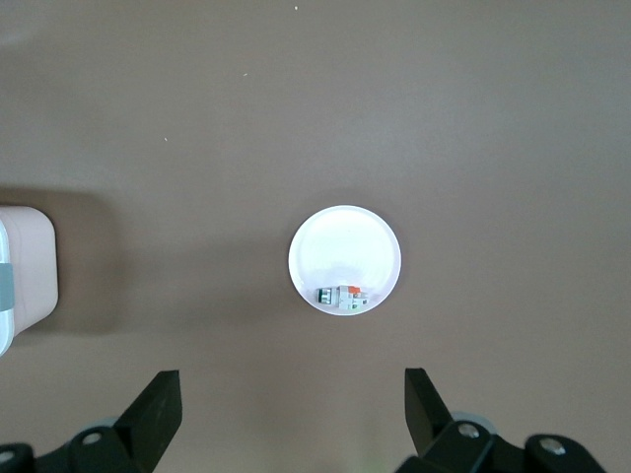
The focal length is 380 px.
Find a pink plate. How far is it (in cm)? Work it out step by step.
Position in the image: (345, 247)
Endpoints: (288, 260), (400, 260)
Size in the image = 400 - 288 = 112 px
Real size ≈ 18.6 cm
Depth = focal length * real size / size in the image = 380 * 18.6 / 112 = 63.1 cm
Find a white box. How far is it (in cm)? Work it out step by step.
Position in the image: (25, 271)
Endpoints: (29, 207), (29, 326)
Size in the image = 326 - 207 = 119 px
Real size ≈ 18.9 cm
Depth = focal length * real size / size in the image = 380 * 18.9 / 119 = 60.4 cm
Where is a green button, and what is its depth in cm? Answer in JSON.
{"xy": [342, 294], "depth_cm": 62.1}
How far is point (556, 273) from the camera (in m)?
0.64
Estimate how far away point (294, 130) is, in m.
0.62
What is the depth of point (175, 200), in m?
0.64
